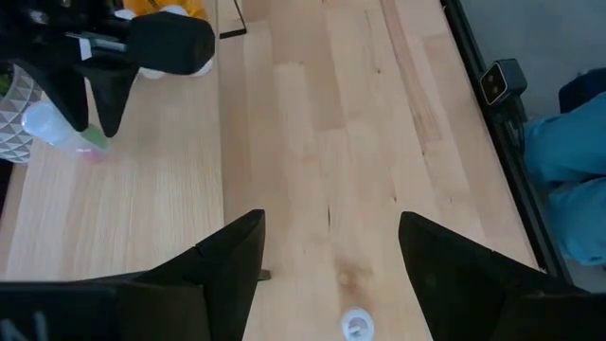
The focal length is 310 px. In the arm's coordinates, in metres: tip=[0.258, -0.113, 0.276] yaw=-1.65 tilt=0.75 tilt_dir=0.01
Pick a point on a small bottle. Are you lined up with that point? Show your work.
Small bottle: at (44, 123)
Going straight down, the gripper lands at: (335, 281)
Gap right in the image ≈ -0.227 m
Gap up in the image ≈ 0.106 m
Image right, in the arm's axes = (cos(yaw), sin(yaw)) = (cos(-1.65), sin(-1.65)) = (-0.079, -0.997)
Image up, in the arm's axes = (-sin(yaw), cos(yaw)) = (0.997, -0.079)
Move = gap right * image right + gap up * image up = -0.227 * (-0.079, -0.997) + 0.106 * (0.997, -0.079) = (0.124, 0.218) m
Target = tip + move = (0.258, -0.113) + (0.124, 0.218) = (0.382, 0.105) m
Distance to move = sqrt(0.124^2 + 0.218^2) = 0.251 m
Lined up (within 0.02 m)? 0.251 >= 0.02, so no
